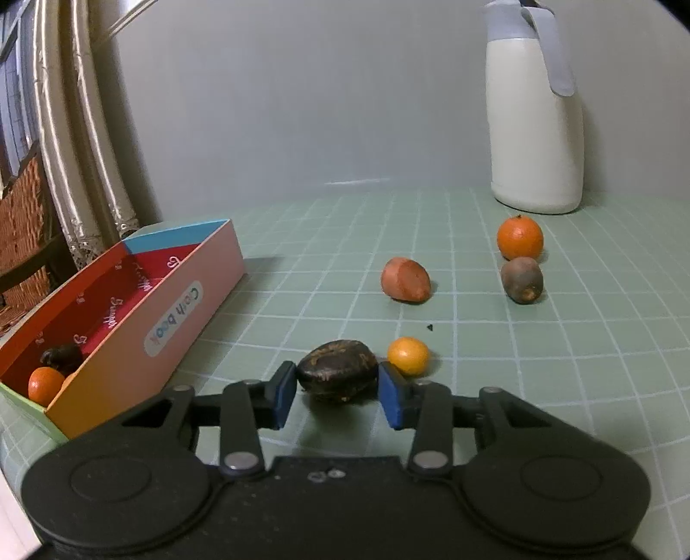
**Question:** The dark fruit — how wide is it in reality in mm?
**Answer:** 33 mm

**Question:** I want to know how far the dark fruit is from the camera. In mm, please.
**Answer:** 128 mm

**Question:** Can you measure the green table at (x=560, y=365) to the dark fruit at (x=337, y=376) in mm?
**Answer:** 126 mm

